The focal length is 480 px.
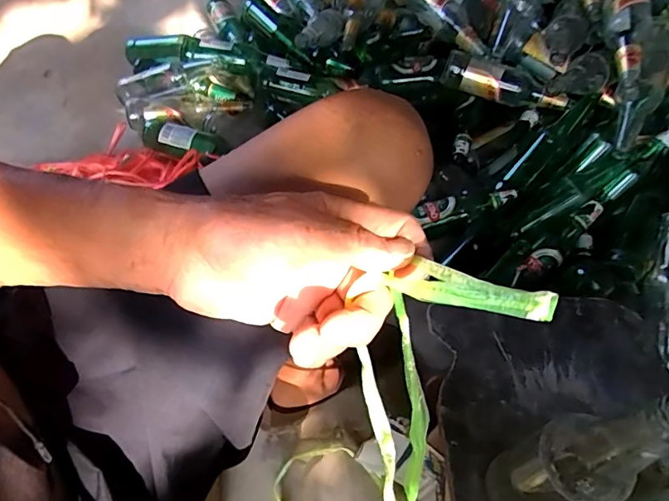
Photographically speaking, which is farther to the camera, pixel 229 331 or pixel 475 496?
pixel 475 496

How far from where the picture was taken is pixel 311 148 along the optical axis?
1.141 feet

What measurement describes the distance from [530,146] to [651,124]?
0.972ft

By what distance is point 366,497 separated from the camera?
2.271 feet

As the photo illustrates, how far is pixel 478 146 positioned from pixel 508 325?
57.1cm

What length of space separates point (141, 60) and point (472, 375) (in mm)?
1062

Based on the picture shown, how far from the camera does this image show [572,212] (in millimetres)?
862

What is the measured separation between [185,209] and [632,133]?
90.4cm

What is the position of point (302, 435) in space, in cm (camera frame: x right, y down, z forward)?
(-4.8, 28.3, 72.6)

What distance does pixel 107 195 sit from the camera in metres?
0.25

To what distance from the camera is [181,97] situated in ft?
3.57

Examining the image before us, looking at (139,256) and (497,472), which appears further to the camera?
(497,472)

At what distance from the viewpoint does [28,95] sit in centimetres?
115.3

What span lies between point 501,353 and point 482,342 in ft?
0.09

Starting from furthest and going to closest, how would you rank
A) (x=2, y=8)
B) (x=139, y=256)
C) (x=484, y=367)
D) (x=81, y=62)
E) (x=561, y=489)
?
(x=2, y=8), (x=81, y=62), (x=484, y=367), (x=561, y=489), (x=139, y=256)

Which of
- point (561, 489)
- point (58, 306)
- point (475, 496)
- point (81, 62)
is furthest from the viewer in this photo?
point (81, 62)

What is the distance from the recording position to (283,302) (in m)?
0.28

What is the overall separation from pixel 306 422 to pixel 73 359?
479 millimetres

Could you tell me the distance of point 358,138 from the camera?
339 millimetres

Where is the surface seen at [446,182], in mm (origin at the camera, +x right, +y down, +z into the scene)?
(244, -148, 1043)

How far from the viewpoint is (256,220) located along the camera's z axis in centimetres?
22.9

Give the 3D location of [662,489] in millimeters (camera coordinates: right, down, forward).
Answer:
(253, 185, 371)

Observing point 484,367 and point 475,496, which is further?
point 484,367
